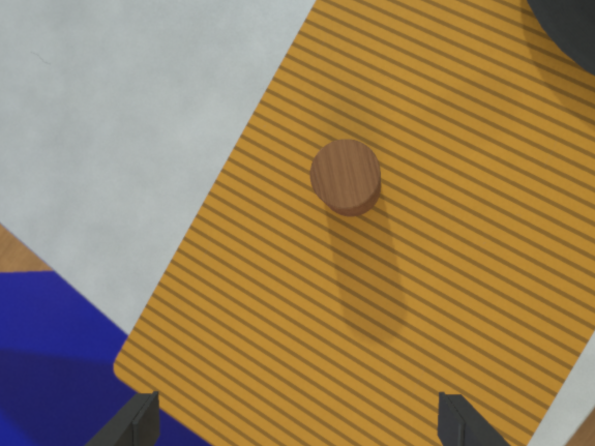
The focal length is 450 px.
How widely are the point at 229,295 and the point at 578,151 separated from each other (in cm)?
23.2

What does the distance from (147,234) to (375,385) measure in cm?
18.1

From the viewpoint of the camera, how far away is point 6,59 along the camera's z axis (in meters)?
0.343

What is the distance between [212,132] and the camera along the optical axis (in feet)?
1.007

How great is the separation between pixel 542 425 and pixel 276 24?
0.299 meters

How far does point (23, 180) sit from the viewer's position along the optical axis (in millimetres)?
333

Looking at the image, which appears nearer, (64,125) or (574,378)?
(574,378)

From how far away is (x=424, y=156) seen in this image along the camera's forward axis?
0.913 ft

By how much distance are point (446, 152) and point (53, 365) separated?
776mm

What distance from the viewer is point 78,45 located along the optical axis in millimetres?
333

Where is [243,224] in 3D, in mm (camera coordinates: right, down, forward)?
(-36, 1, 297)

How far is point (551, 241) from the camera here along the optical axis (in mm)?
261

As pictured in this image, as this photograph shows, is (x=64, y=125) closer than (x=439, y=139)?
No

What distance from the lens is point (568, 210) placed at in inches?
10.24

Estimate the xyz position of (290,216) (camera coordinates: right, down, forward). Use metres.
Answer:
(-0.005, -0.004, 0.292)

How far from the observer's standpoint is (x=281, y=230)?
0.292 meters
